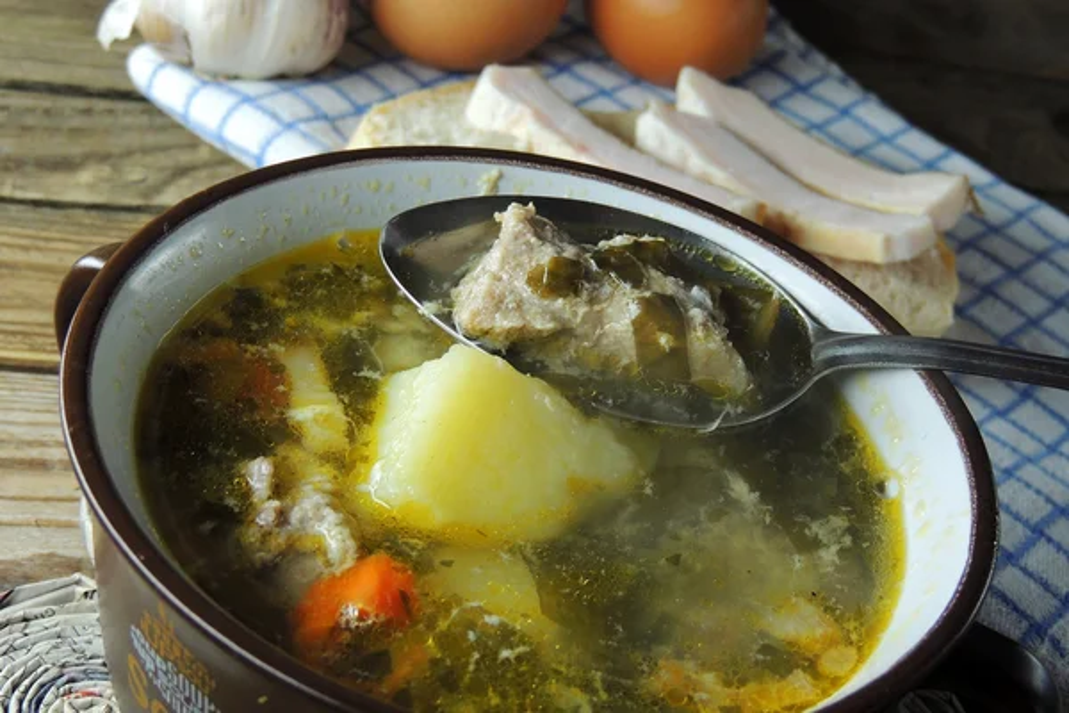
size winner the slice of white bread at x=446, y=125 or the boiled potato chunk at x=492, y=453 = The slice of white bread.
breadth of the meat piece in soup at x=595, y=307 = 0.8 in.
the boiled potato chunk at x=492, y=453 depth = 10.7 in.
